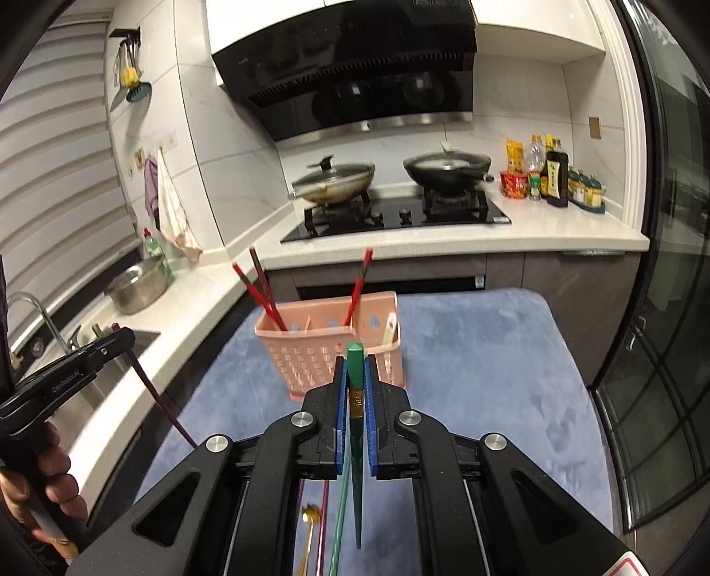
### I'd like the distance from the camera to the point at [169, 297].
The point at [169, 297] sits about 73.9 cm away.

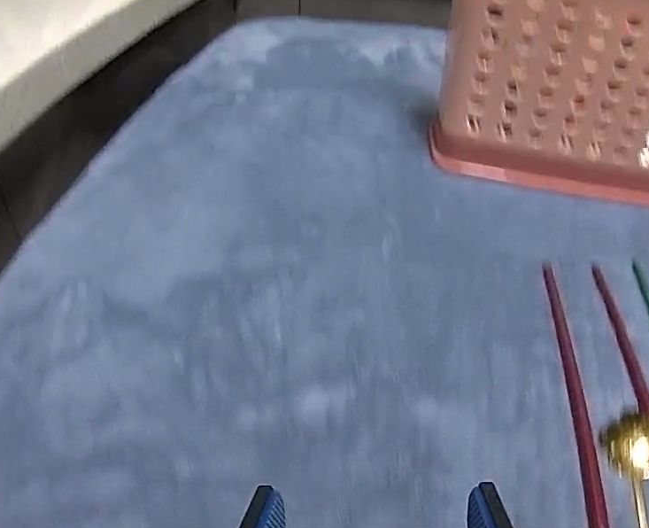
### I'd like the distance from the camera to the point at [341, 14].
The point at [341, 14] sits about 72.0 cm away.

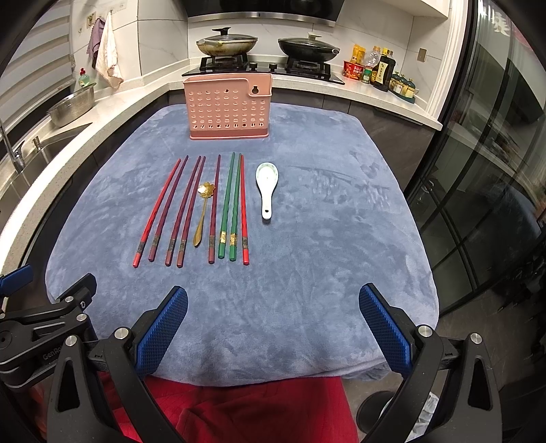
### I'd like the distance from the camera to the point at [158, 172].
The point at [158, 172] sits about 36.4 cm away.

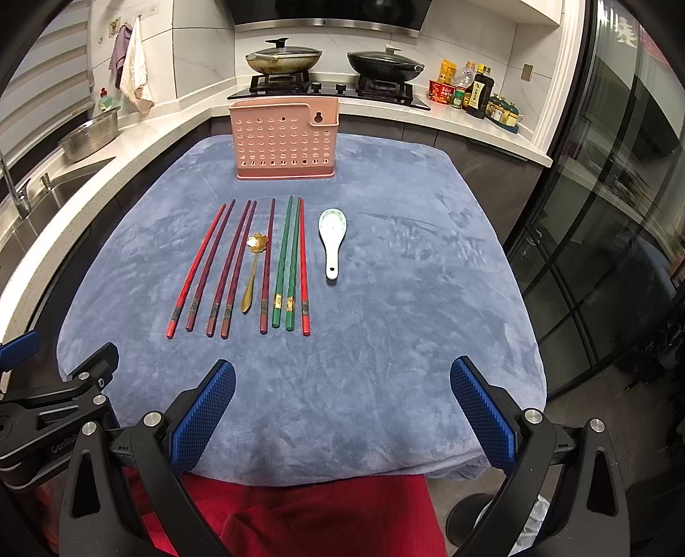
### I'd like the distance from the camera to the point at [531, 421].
The point at [531, 421] sits about 6.1 cm away.

